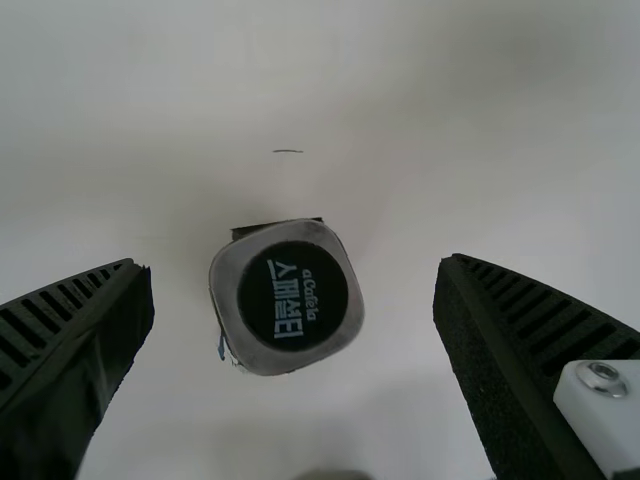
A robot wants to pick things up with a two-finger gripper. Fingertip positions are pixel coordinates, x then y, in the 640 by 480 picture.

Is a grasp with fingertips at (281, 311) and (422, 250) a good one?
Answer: No

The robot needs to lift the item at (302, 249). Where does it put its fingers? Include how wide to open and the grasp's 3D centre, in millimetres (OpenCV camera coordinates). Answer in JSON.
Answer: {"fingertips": [[195, 335], [364, 259]], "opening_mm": 79, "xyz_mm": [-16, 27, 168]}

